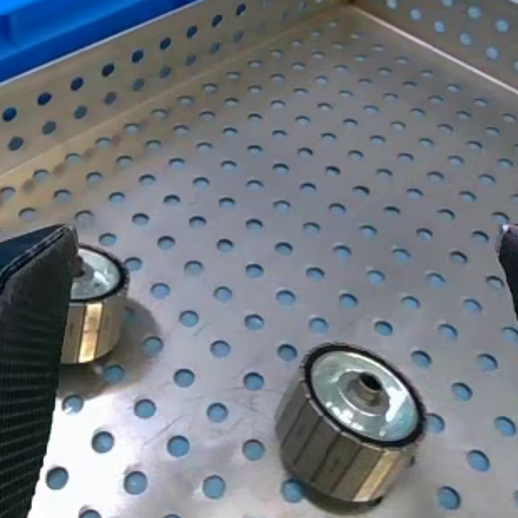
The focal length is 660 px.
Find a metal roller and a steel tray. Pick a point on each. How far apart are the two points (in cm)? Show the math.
Metal roller: pixel (350, 416), depth ≈ 16.0 cm
Steel tray: pixel (303, 151), depth ≈ 26.7 cm
Difference in the image plane ≈ 6.9 cm
Depth difference = 26.7 - 16.0 = 10.7 cm
Distance = sqrt(difference in the image plane^2 + depth difference^2) = sqrt(6.9^2 + 10.7^2) = 12.7 cm
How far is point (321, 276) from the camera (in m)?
0.224
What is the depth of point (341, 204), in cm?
24.5
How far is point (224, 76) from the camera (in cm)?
30.1
